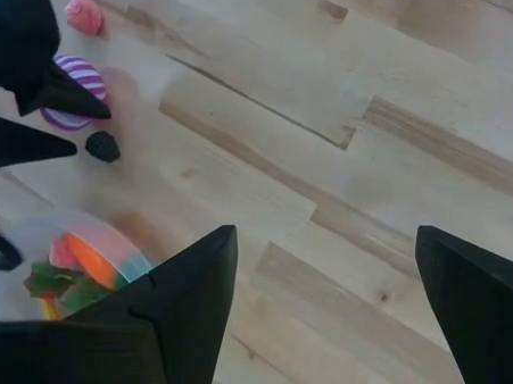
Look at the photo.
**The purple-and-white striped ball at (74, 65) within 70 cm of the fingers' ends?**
yes

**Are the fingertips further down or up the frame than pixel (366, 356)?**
up

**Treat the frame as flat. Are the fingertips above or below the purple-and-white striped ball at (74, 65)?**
below

